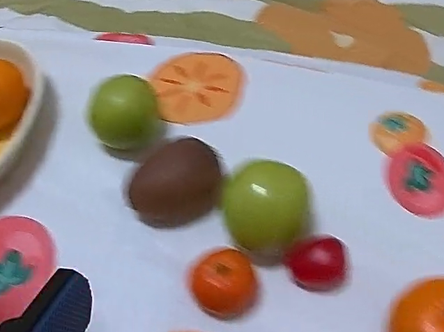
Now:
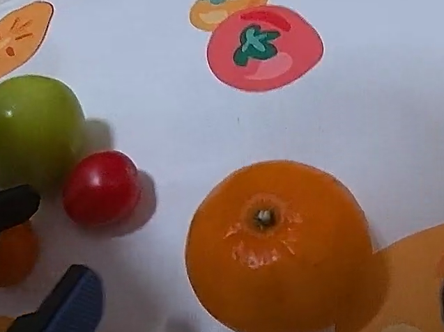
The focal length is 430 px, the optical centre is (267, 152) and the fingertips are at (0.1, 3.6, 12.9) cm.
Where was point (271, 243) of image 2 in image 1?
out of view
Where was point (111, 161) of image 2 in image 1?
[334, 246]
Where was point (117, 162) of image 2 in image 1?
[338, 248]
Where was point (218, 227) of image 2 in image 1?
[415, 315]
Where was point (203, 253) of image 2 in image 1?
[403, 328]
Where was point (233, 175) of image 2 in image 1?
[420, 281]
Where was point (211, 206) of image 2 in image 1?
[407, 299]
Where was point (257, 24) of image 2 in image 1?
[419, 159]
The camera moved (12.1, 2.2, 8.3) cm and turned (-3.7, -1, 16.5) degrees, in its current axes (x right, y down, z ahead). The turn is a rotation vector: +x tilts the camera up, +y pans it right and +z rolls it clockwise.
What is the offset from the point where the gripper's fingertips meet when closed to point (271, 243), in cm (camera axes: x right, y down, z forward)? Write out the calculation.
Match in image 1: out of view, so can't triangulate
Depth by eye ≈ 11.6 cm
Right of the camera = (x - centre x) * depth / focal length = (271 - 267) * 11.6 / 430 = 0.1 cm
Down from the camera = (y - centre y) * depth / focal length = (243 - 152) * 11.6 / 430 = 2.5 cm
From the fingertips = (right, down, depth) - fingertips = (0.1, 2.5, 11.6) - (0.1, 3.6, 12.9) = (0.0, -1.1, -1.3) cm
Would the fingertips close on that exact spot? maybe
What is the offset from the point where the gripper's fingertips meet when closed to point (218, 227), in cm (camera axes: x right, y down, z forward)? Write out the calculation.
Match in image 1: (415, 315)
Lens distortion: too large to triangulate
Depth by eye ≈ 12.5 cm
Right of the camera = (x - centre x) * depth / focal length = (218 - 267) * 12.5 / 430 = -1.4 cm
Down from the camera = (y - centre y) * depth / focal length = (227 - 152) * 12.5 / 430 = 2.2 cm
From the fingertips = (right, down, depth) - fingertips = (-1.4, 2.2, 12.5) - (0.1, 3.6, 12.9) = (-1.5, -1.4, -0.4) cm
Would the fingertips close on that exact spot? maybe
